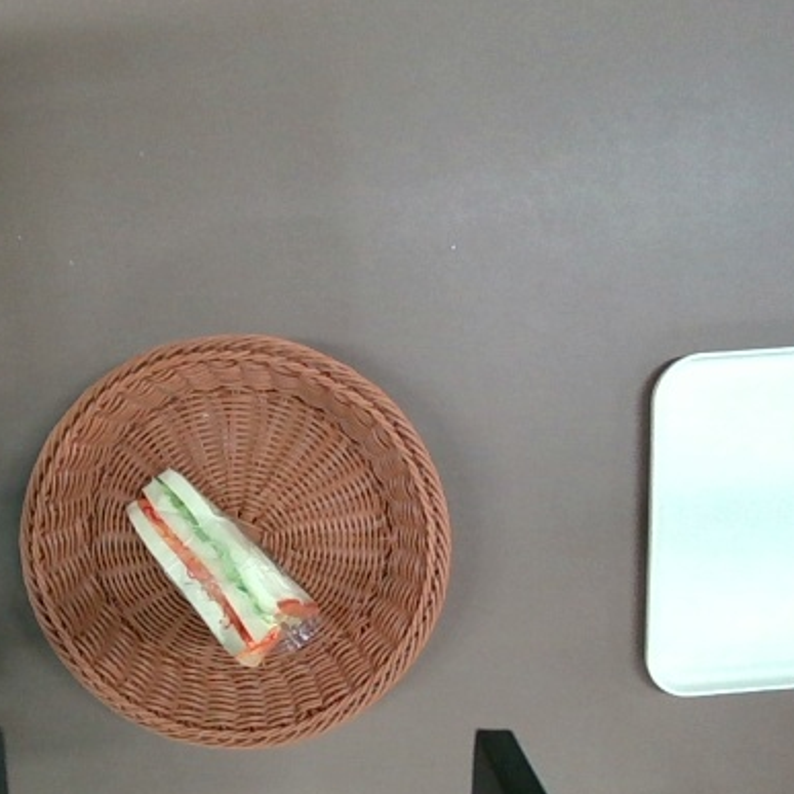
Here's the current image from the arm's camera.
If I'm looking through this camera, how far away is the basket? About 54.2 cm from the camera.
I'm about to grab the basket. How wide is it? Just about 29.1 cm.
